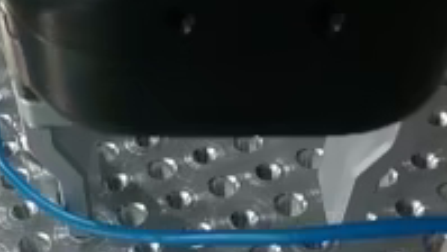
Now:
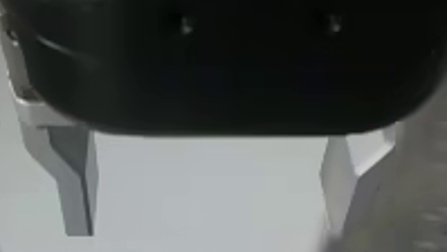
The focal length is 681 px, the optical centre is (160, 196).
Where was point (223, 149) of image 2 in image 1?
out of view
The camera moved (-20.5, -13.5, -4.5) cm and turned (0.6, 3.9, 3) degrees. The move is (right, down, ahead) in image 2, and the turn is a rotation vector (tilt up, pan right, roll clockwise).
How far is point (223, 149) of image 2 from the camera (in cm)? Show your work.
In image 1: out of view, so can't triangulate
Depth by eye ≈ 42.3 cm
